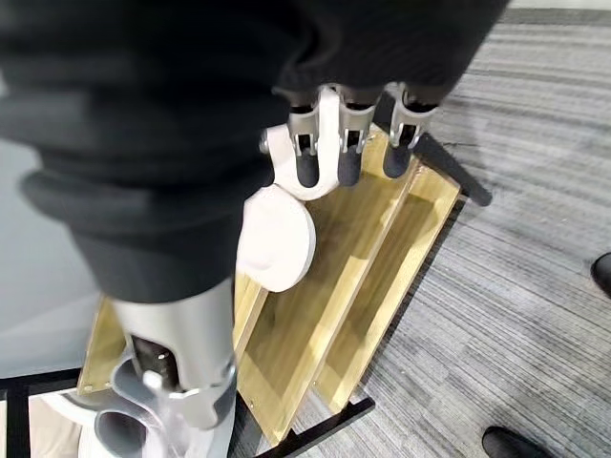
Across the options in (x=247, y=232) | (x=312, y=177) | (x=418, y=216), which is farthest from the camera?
(x=418, y=216)

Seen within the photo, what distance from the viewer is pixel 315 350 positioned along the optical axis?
1.597 ft

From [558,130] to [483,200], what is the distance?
0.17 meters

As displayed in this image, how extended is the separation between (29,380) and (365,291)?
58.8cm

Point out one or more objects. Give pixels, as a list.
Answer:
- cream slipper [277,239]

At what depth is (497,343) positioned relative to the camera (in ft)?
1.83

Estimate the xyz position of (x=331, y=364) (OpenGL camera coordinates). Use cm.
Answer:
(8.9, -26.8, -67.2)

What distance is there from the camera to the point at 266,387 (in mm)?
551

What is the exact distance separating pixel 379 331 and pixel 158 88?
0.64 meters

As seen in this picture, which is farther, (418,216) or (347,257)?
(418,216)

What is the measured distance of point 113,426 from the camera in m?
0.41

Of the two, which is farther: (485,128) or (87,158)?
(485,128)

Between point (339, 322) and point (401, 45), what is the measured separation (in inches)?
17.28

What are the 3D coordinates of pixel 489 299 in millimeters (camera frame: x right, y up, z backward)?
(376, -105, -575)

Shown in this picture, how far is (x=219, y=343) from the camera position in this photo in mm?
69

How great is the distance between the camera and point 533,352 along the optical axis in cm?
52.1

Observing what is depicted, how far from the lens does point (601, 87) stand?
0.49 m

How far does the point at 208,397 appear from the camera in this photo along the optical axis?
0.247 feet
